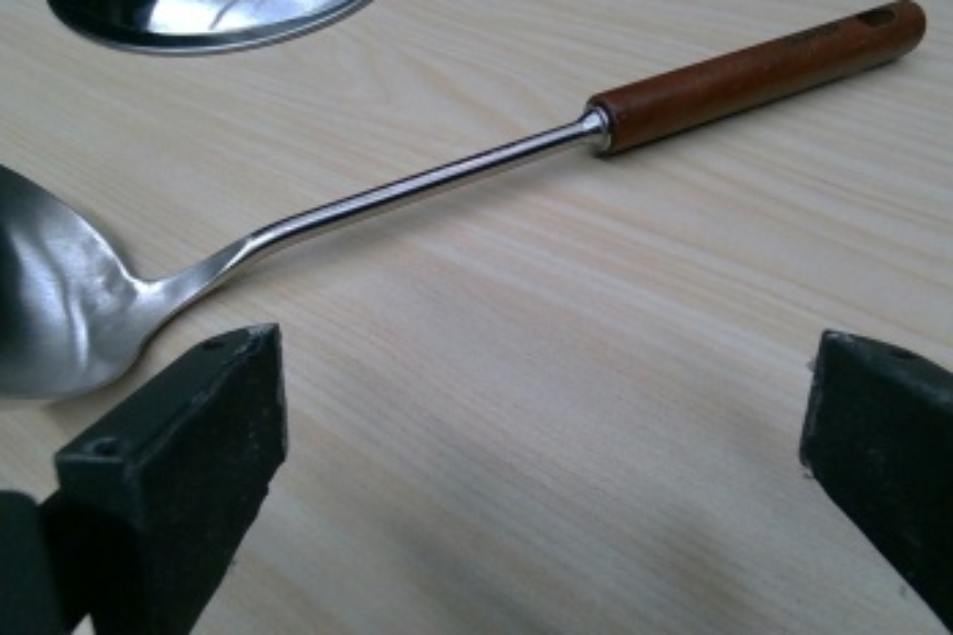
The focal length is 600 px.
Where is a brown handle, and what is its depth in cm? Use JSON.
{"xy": [691, 94], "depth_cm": 17.3}
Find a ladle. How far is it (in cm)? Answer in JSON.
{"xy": [34, 316], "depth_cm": 14.1}
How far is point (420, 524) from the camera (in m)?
0.12
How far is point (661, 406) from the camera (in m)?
0.13
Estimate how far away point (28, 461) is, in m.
0.13
